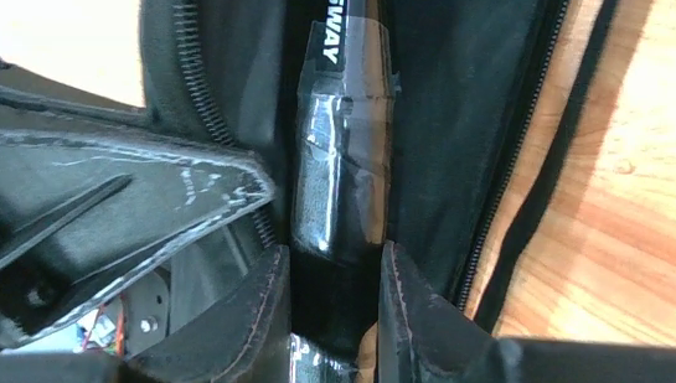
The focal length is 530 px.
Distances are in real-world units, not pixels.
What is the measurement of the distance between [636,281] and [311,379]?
0.102 metres

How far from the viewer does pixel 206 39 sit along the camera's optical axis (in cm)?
11.8

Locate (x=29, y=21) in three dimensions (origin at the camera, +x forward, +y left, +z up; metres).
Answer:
(0.446, 0.262, 0.144)

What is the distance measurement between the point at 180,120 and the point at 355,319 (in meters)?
0.065

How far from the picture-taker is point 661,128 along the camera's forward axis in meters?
0.150

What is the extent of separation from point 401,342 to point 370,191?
5.5cm

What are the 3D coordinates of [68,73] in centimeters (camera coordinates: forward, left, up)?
(40.7, 20.8, 9.1)

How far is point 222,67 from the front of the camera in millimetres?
124

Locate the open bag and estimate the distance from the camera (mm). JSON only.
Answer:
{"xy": [459, 46], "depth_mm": 186}

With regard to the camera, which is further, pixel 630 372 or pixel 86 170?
pixel 86 170

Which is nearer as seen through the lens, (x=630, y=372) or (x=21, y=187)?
(x=630, y=372)

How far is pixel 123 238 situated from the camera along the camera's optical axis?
0.460 feet

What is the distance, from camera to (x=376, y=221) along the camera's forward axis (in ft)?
0.433

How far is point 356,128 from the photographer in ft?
0.415

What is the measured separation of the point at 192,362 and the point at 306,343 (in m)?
0.068

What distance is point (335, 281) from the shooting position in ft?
0.435

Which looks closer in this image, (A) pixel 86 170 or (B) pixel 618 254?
(A) pixel 86 170

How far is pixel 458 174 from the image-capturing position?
0.193 metres

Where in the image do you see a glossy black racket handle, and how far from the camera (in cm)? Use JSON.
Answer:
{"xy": [341, 158], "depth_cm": 12.7}
